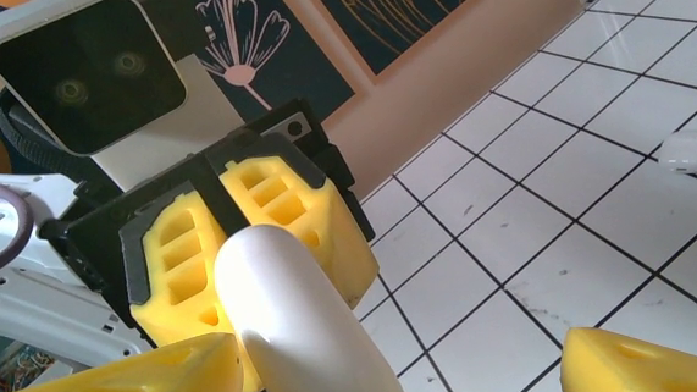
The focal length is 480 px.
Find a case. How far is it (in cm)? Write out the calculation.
Pixel: (311, 351)
Endpoints: (262, 380), (362, 326)
Size in the image = sqrt((362 - 262)^2 + (380 - 326)^2) = 114 px
Actual size: about 2.2 cm
Depth = focal length * actual size / size in the image = 480 * 2.2 / 114 = 9.3 cm
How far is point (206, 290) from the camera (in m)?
0.120
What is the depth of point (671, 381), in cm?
6.9
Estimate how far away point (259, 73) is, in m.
0.699
